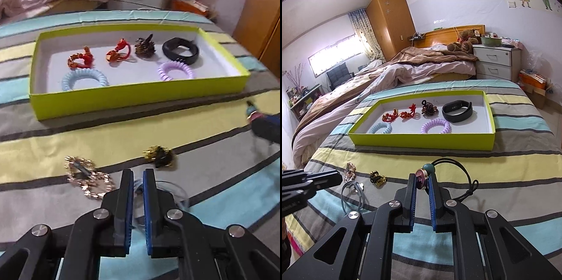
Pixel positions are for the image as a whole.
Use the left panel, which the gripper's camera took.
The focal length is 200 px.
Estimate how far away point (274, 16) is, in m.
0.70
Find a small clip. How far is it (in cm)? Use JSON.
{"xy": [161, 156], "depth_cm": 17.1}
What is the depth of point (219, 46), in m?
0.29
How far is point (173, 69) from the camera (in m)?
0.27
